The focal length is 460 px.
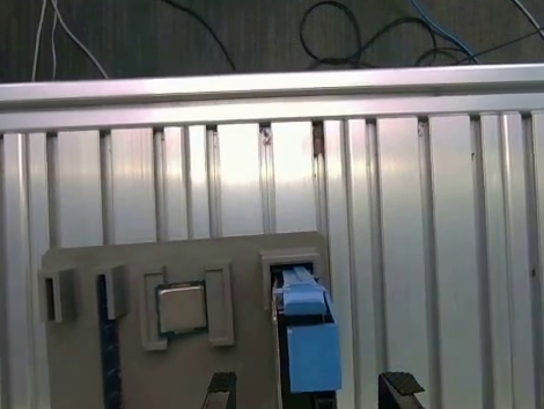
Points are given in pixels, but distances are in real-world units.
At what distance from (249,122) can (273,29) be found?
0.938 m

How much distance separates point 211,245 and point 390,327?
0.147 m

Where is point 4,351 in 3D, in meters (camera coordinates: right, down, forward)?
(-0.200, 0.110, 0.342)

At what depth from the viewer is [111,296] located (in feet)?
1.020

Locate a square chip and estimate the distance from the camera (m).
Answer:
(181,306), 0.323 m

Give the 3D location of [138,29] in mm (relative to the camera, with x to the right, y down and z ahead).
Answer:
(-347, -454, 1204)

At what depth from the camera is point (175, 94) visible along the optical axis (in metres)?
0.347

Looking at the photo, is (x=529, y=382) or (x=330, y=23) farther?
(x=330, y=23)

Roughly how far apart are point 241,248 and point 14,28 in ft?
3.942

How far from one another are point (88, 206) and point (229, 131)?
0.393ft

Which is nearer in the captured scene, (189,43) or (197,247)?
(197,247)

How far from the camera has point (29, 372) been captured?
1.114 ft

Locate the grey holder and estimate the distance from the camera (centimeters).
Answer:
(191,261), 33.2 centimeters

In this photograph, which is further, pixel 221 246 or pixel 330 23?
pixel 330 23

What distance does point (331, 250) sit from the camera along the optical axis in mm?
343

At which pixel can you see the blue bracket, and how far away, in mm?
(314, 358), 182 mm

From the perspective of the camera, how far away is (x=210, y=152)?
0.351m

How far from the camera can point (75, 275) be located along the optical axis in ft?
1.089

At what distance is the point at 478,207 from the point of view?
34.8cm

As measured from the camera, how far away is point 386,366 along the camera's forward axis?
34.1cm
